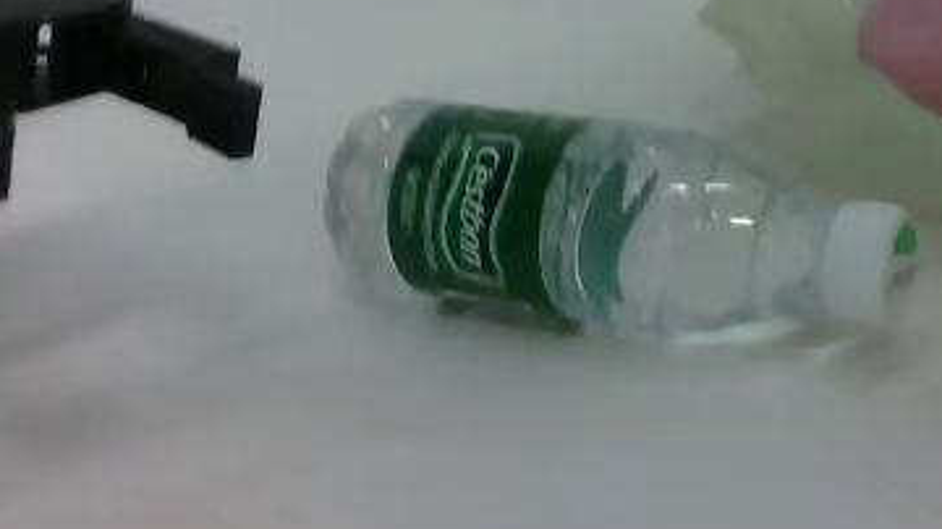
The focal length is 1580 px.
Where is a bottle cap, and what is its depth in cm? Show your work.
Position in the image: (870, 257)
Endpoints: (853, 324), (883, 205)
Size in pixels = sqrt((883 - 853)^2 + (324 - 205)^2) = 123 px
Actual size ≈ 3.3 cm
Distance = focal length * actual size / size in pixels = 1580 * 3.3 / 123 = 42.4 cm
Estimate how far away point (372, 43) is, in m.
0.759
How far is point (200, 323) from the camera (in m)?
0.496
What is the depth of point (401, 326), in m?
0.484
